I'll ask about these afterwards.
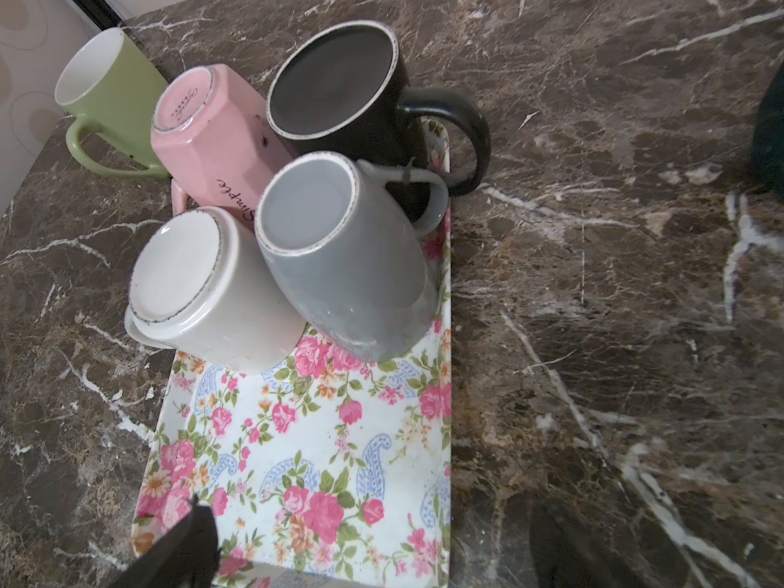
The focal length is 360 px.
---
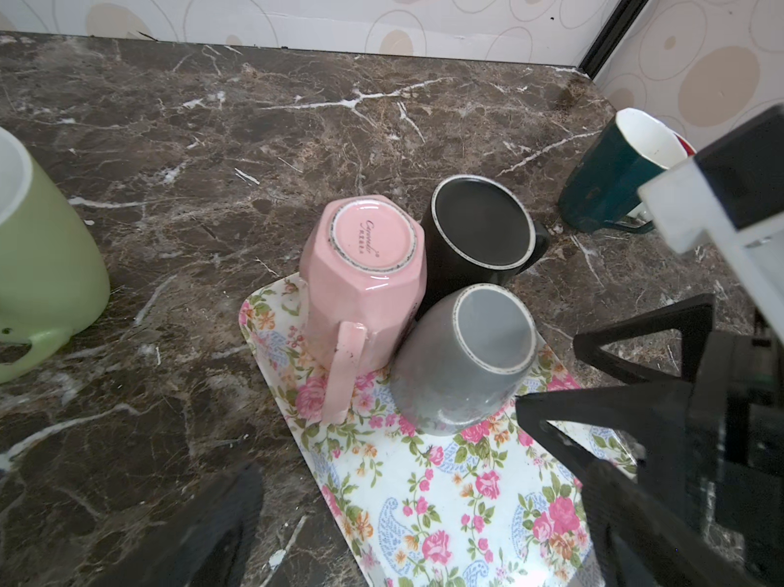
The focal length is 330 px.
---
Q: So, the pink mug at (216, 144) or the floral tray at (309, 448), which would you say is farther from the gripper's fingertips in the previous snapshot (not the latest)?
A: pink mug
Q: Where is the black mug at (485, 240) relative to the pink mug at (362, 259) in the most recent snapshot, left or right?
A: right
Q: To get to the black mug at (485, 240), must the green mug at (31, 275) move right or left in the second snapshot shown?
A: right
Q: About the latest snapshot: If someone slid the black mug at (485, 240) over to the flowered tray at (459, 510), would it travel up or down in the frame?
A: down
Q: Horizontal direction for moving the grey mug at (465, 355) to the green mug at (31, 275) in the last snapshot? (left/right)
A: left
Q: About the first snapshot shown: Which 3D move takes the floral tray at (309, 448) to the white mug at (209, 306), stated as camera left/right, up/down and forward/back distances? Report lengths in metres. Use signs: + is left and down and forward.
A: 0.047, -0.083, -0.037
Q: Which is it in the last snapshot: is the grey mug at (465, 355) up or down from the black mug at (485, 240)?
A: down
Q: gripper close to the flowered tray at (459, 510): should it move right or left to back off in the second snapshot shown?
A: left
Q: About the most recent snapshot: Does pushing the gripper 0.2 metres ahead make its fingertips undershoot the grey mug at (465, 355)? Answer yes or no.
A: No.
